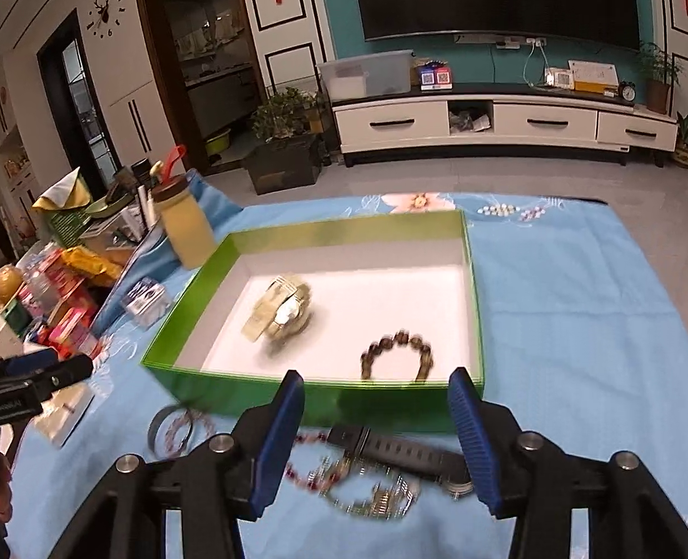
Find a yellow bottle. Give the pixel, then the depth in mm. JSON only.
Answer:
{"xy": [184, 225], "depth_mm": 471}

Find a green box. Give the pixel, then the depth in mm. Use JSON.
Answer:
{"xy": [340, 236], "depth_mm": 375}

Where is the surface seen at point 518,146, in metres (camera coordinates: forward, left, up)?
(1.589, -0.930, 0.739)

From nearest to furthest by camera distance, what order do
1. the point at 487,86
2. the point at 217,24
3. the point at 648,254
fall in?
1. the point at 648,254
2. the point at 487,86
3. the point at 217,24

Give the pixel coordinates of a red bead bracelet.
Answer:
[179, 428]

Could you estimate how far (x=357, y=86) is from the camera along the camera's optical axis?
5.217 ft

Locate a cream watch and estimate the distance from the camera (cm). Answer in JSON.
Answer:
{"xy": [279, 309], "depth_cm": 31.8}

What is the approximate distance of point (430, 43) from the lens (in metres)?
1.57

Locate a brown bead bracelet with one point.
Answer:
[398,356]

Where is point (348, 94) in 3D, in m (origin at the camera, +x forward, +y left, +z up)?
(1.626, -0.005, 0.978)

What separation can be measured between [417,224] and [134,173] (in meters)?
0.52

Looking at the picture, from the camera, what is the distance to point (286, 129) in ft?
6.24

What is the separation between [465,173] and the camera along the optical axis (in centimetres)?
157.3

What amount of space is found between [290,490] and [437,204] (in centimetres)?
42.1

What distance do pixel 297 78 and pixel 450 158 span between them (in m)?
1.07

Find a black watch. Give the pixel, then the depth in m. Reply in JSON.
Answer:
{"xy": [401, 450], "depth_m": 0.194}

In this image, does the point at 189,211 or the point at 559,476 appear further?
the point at 189,211

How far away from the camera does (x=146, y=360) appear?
0.26 metres

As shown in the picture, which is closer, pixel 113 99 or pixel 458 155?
pixel 458 155

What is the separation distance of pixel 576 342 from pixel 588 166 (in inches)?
69.98

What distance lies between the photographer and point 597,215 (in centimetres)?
39.0

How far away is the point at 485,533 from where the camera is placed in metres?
0.16

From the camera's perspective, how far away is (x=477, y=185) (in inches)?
57.45
